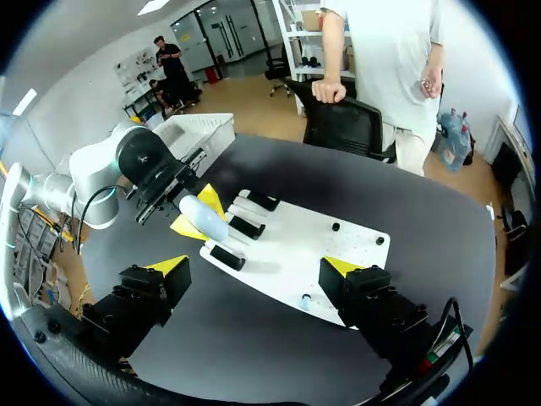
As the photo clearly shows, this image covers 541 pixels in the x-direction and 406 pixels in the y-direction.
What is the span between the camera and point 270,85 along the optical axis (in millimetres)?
2794

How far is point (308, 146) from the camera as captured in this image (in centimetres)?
41.5

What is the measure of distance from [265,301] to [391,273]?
204 millimetres

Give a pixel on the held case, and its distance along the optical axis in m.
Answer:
(202, 218), 0.150 m

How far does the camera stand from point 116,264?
33.3cm

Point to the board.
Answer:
(296, 254)

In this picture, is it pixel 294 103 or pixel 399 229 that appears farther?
pixel 294 103

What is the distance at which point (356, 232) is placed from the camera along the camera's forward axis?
0.26 m

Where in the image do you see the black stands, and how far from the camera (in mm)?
(246, 227), 288 mm

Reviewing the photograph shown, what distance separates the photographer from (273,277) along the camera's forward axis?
0.822 ft

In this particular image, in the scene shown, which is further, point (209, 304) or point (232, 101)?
point (232, 101)

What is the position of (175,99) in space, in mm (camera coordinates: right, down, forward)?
(-1729, -1987, 2939)

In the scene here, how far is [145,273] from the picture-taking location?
0.220 ft

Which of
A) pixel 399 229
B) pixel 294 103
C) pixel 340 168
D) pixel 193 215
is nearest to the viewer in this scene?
pixel 193 215

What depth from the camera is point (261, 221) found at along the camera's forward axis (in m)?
0.31

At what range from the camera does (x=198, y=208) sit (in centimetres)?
15.1

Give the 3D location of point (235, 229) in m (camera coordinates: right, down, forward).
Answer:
(-0.045, 0.058, 0.316)

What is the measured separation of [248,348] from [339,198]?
300 mm

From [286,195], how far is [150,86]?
433.6cm

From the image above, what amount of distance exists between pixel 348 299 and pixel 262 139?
0.46 metres
